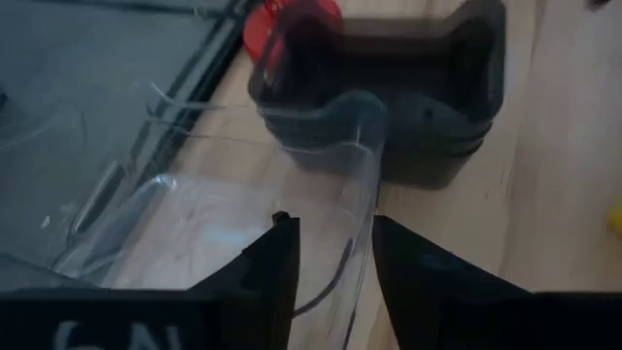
wrist camera vertical offset from the gripper axis to the dark grey basket at 438,126
I need it in centimetres. Answer in a sentence. Shift 1.2 cm up to line up.
How far past the fingertips, in the pointing direction, is the dark grey basket at 438,126 in centimetres? Tell me briefly. 13.3 cm in the pointing direction.
Need the left-right offset of the dark grey basket at 438,126 wrt the fingertips. I need it in centimetres. Tell me briefly. Close to 8.1 cm right.
